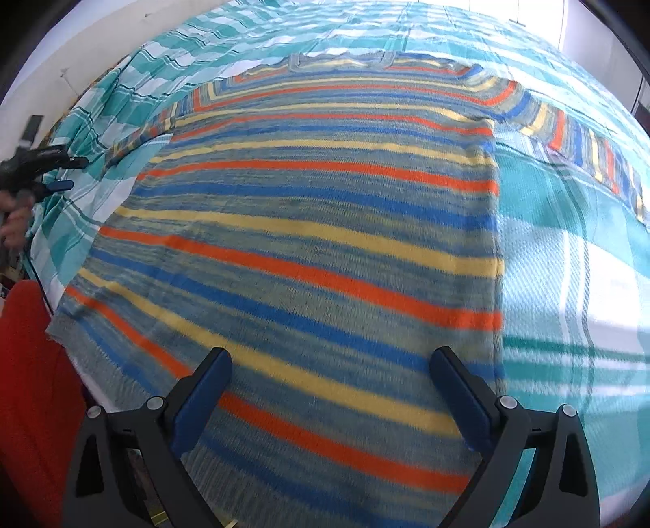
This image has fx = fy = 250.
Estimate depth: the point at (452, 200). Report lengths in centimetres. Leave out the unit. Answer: 12.5
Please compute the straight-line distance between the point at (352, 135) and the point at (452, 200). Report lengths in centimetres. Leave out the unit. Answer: 9.4
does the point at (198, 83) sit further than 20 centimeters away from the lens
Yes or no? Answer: Yes
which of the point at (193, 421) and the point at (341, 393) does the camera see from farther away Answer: point at (341, 393)
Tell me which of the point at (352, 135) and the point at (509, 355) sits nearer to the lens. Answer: point at (509, 355)
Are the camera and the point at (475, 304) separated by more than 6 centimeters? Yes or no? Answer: Yes
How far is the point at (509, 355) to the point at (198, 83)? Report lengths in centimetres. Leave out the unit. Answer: 60.4
